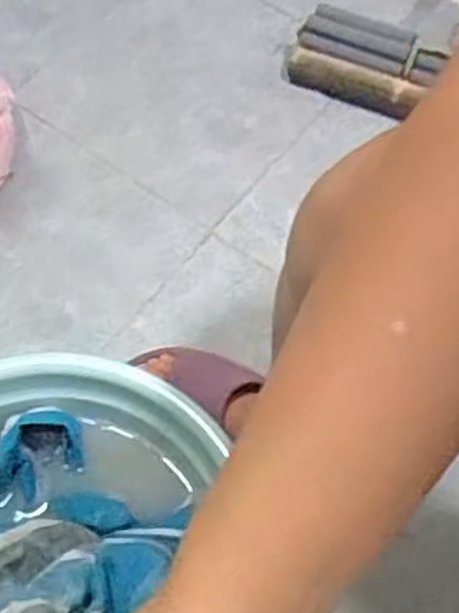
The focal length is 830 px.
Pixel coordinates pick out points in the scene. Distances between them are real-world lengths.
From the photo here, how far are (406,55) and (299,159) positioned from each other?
0.151 m

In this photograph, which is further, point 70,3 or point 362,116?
point 70,3

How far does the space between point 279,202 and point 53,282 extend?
10.03 inches

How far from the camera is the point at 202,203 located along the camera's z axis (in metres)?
0.907

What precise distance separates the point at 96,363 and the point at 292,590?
17.83 inches

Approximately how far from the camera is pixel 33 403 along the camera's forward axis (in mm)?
685

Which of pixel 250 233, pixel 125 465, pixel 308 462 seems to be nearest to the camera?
pixel 308 462

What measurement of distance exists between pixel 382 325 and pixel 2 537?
45.1 centimetres

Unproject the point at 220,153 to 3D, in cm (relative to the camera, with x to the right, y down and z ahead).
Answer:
(-1.2, -17.1, 95.5)

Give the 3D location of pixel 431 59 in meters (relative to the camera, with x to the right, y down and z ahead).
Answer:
(0.208, -0.258, 0.928)

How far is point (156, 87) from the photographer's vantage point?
39.35 inches

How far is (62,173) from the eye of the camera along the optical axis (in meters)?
0.925

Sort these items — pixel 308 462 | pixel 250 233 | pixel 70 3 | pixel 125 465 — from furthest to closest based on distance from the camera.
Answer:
pixel 70 3 > pixel 250 233 > pixel 125 465 > pixel 308 462

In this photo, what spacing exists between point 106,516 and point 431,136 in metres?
0.479

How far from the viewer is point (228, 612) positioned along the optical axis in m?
0.230

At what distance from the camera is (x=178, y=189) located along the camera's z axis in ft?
3.029

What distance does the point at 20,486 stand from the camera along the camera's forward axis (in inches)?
26.34

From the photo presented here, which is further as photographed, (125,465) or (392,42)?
(392,42)

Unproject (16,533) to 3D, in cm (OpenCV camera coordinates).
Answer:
(-16.2, 17.4, 61.5)

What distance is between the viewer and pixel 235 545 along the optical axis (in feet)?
0.777

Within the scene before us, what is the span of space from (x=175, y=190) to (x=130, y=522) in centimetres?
39.8

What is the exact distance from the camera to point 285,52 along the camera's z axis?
3.370 feet
